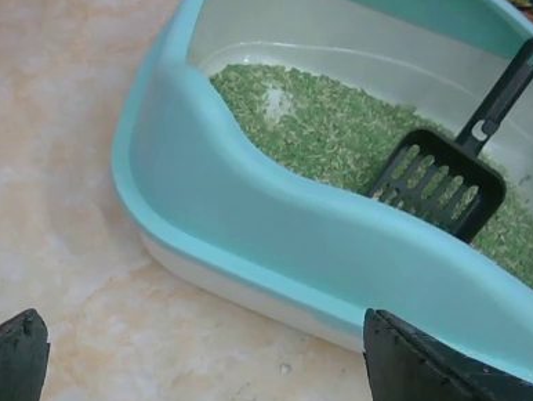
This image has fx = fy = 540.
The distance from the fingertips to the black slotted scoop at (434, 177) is 41 centimetres.
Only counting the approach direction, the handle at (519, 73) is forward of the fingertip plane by 32 centimetres.
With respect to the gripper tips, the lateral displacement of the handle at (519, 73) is 26 centimetres right.
